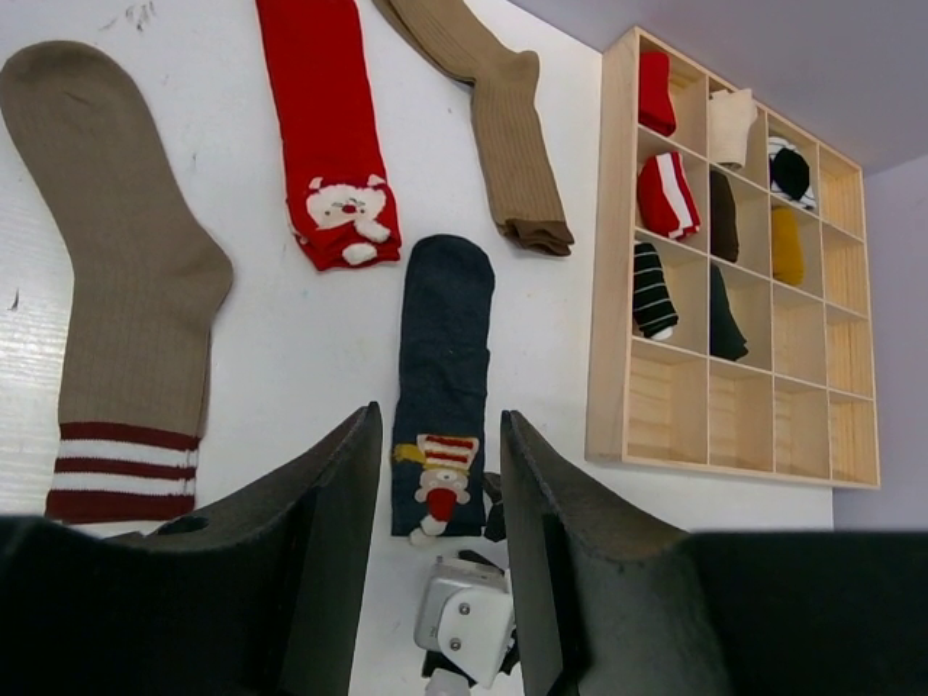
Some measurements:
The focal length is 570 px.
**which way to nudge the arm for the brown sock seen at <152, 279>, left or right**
left

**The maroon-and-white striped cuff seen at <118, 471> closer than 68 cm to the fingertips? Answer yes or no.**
yes

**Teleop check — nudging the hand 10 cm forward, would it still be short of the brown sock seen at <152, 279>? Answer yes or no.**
yes

